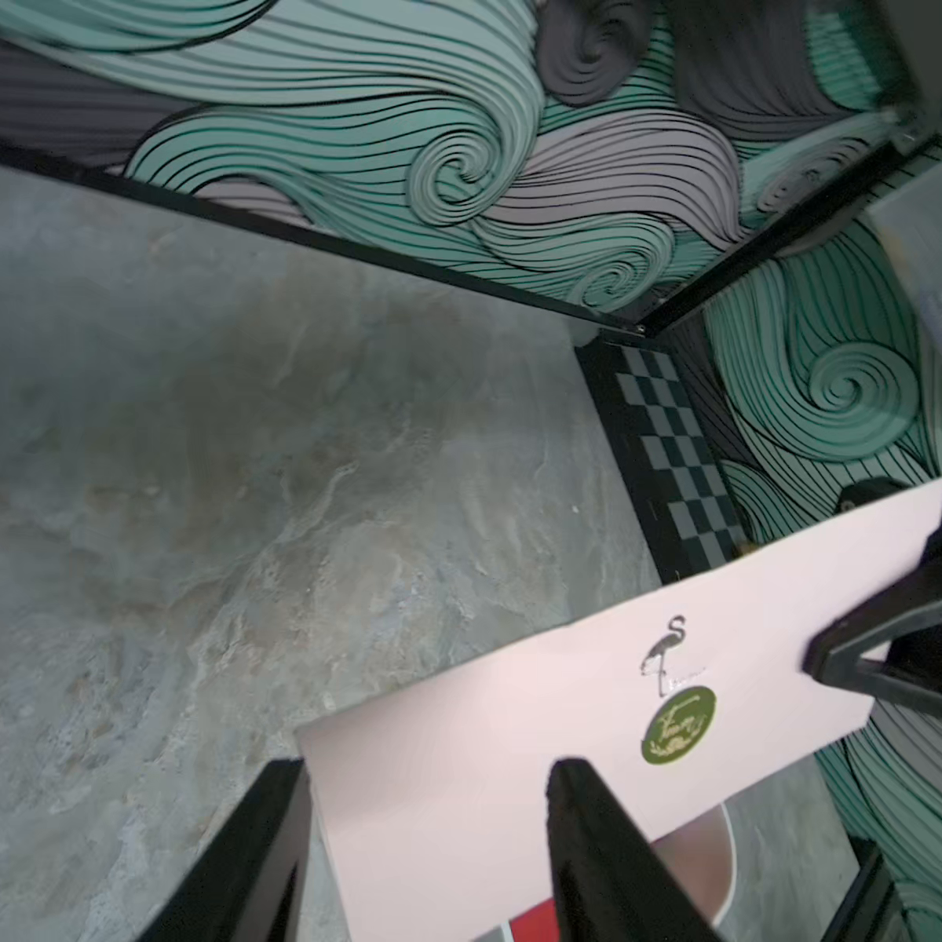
Q1. Horizontal alignment with the round gold-green seal @ column 678, row 725 requires moving which way, left or right?
A1. right

Q2. To center the gripper on the little flamingo drawing @ column 670, row 648, go left or right?
A2. right

Q3. Project the fingertip-to-little flamingo drawing @ column 670, row 648 vector onto the approach axis: how long is it?
A3. 6.0 centimeters

Q4. tcp to the round gold-green seal @ column 678, row 725 along the approach axis, how far
A4. 6.2 centimeters

